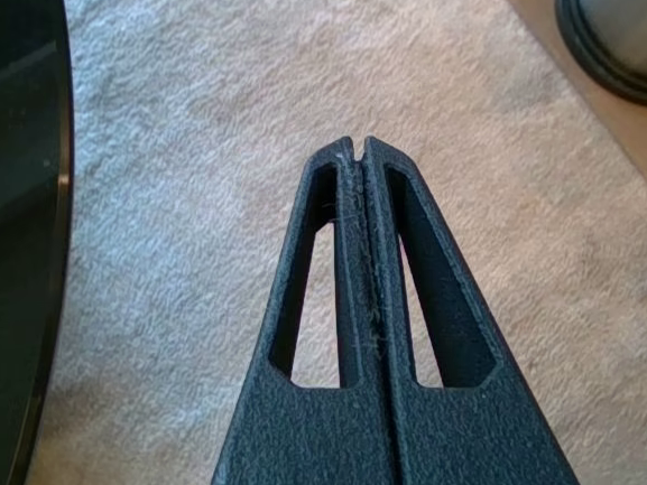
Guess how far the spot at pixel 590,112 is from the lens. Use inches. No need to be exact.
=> In camera coordinates, the spot at pixel 590,112 has a depth of 31 in.
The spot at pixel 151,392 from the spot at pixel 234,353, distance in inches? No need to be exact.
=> Taking depth into account, the spot at pixel 151,392 and the spot at pixel 234,353 are 3 in apart.
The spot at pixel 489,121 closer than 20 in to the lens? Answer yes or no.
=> no
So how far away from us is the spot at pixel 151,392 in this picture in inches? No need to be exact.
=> Looking through the camera, the spot at pixel 151,392 is about 27 in away.
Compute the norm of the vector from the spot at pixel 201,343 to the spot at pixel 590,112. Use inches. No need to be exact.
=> Measured in 3D, the distance from the spot at pixel 201,343 to the spot at pixel 590,112 is 19 in.
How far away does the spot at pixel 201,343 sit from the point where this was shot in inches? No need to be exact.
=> The range from the camera to the spot at pixel 201,343 is 28 in.
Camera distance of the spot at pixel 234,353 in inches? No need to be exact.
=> From the viewpoint of this photo, the spot at pixel 234,353 is 28 in away.
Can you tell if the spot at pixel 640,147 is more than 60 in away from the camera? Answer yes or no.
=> no
